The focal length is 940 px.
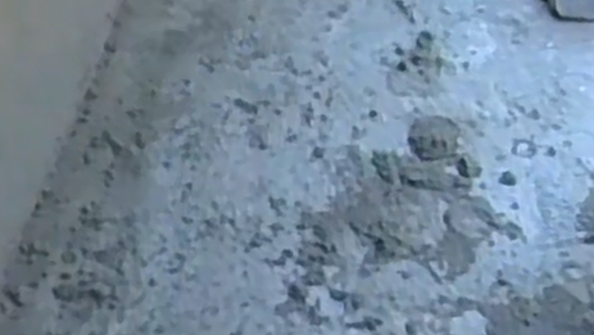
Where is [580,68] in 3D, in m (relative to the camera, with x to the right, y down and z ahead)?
(0.307, -0.107, 0.990)

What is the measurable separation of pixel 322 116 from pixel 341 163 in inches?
2.67

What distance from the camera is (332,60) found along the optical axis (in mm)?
1012

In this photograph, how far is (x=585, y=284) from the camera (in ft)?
2.638

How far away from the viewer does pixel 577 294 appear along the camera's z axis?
2.620ft

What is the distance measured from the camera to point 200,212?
0.884m

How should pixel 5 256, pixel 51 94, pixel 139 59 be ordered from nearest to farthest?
1. pixel 5 256
2. pixel 51 94
3. pixel 139 59

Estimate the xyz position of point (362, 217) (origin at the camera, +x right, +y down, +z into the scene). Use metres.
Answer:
(0.061, 0.046, 0.873)

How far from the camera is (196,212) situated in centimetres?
88.7

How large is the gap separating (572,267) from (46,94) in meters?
0.515

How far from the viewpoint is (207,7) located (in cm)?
108.7

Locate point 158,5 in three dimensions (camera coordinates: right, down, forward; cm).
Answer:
(-15.6, -18.4, 108.2)

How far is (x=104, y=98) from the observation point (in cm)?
98.8

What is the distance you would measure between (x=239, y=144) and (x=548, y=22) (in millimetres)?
383

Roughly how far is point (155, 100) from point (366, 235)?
0.278 m

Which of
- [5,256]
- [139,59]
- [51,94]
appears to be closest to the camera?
[5,256]

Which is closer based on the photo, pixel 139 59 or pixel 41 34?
pixel 41 34

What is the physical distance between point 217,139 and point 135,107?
9.7cm

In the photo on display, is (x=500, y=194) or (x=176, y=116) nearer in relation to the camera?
(x=500, y=194)

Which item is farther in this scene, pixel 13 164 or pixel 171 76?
pixel 171 76

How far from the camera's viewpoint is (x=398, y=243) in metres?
0.850

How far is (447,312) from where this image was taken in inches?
31.32

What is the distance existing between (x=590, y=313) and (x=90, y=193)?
47.0cm
